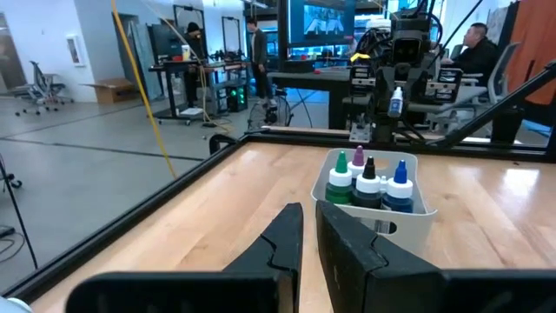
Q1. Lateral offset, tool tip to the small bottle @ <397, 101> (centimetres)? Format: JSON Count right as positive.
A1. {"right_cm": 17.0}

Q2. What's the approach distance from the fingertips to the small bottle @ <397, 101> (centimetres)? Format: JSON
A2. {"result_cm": 34.4}

